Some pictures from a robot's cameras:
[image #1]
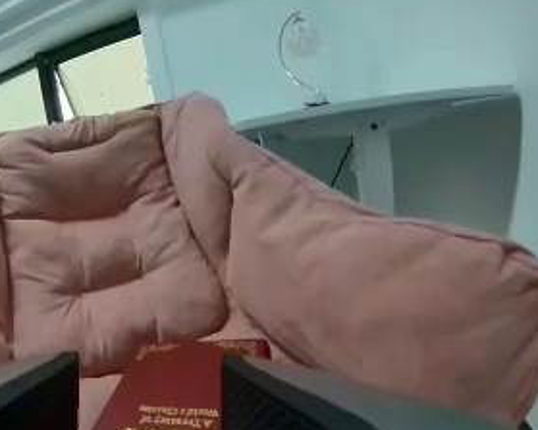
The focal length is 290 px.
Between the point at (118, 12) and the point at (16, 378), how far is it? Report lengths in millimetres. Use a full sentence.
The distance of the point at (16, 378) from the point at (118, 12) is about 2212 mm.
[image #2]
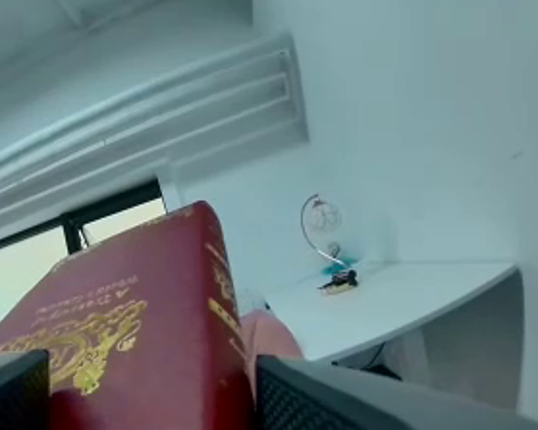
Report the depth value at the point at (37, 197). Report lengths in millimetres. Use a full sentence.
From the lens, the point at (37, 197) is about 1746 mm away.
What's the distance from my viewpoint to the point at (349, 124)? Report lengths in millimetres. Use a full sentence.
Judging by eye, the point at (349, 124) is 1402 mm from the camera.
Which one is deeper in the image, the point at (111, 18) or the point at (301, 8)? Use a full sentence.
Between the point at (301, 8) and the point at (111, 18), the more distant from the lens is the point at (111, 18).
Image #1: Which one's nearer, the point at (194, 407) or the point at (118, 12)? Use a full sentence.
Comparing the point at (194, 407) and the point at (118, 12), the smaller distance from the camera belongs to the point at (194, 407).
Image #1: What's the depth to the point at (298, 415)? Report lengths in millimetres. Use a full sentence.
The estimated depth of the point at (298, 415) from the camera is 68 mm.
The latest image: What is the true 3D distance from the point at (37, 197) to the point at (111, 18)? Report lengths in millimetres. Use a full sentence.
A string stretched from the point at (37, 197) to the point at (111, 18) would measure 1627 mm.
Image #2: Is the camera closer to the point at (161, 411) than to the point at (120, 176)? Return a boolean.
True
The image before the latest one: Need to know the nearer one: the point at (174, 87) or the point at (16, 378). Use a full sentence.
The nearer to the camera, of the point at (174, 87) and the point at (16, 378), is the point at (16, 378).
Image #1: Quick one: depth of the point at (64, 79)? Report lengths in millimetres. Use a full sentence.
The picture puts the point at (64, 79) at a depth of 1714 mm.
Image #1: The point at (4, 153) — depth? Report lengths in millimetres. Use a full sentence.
Judging by eye, the point at (4, 153) is 374 mm from the camera.
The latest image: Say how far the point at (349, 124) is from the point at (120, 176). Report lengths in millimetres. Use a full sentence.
Taking depth into account, the point at (349, 124) and the point at (120, 176) are 1481 mm apart.
